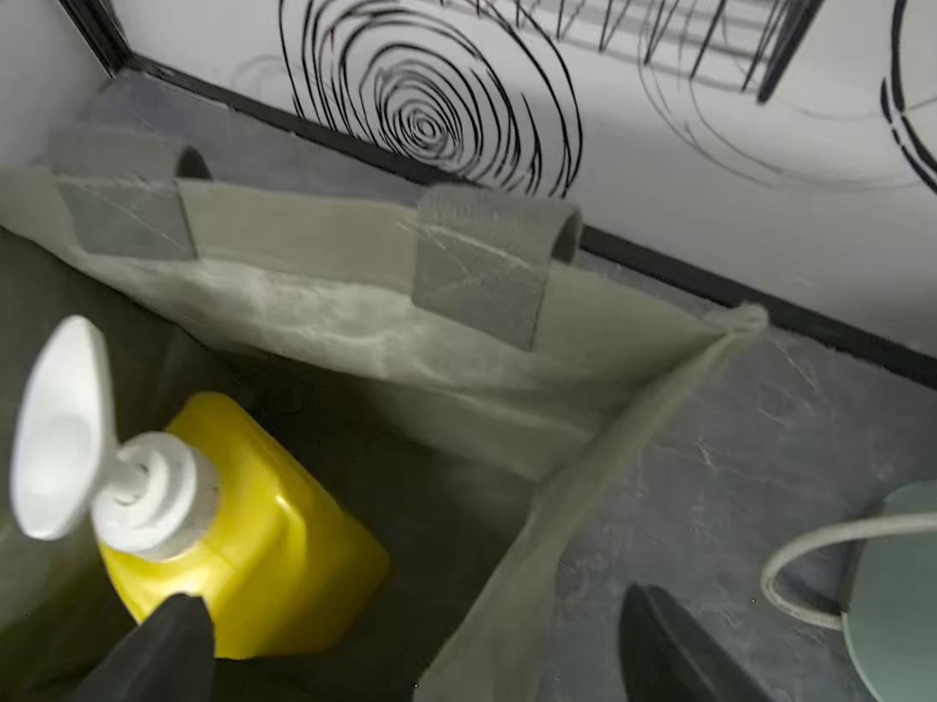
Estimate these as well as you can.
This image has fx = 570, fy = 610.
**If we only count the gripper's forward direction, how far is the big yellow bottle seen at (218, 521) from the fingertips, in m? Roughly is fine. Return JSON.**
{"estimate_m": 0.08}

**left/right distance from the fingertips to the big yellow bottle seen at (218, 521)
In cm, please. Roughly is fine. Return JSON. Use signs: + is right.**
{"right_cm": -7}

